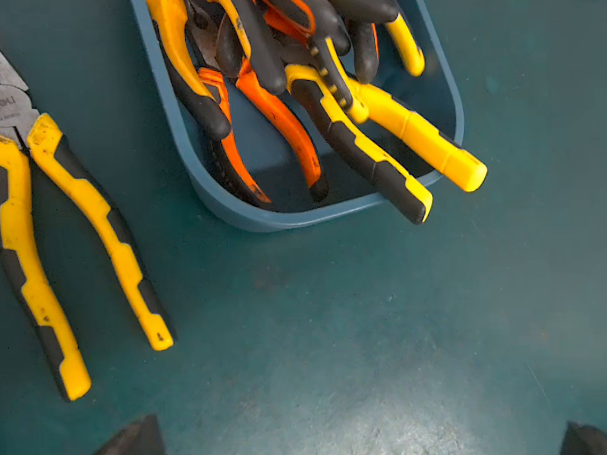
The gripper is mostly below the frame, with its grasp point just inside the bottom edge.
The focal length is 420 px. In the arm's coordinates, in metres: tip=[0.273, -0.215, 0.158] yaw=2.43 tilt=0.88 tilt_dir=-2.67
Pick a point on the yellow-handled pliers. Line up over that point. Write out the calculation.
Yellow-handled pliers: at (17, 134)
Going straight down, the gripper lands at: (247, 400)
Gap right in the image ≈ -0.121 m
Gap up in the image ≈ 0.115 m
Image right, in the arm's axes = (cos(yaw), sin(yaw)) = (cos(2.43), sin(2.43)) = (-0.757, 0.653)
Image up, in the arm's axes = (-sin(yaw), cos(yaw)) = (-0.653, -0.757)
Move = gap right × image right + gap up × image up = -0.121 × (-0.757, 0.653) + 0.115 × (-0.653, -0.757) = (0.017, -0.166) m
Target = tip + move = (0.273, -0.215) + (0.017, -0.166) = (0.290, -0.381) m
Distance to move = √(0.017² + (-0.166)²) = 0.167 m
Lined up before the move (within 0.02 m)? 0.167 ≥ 0.02, so no
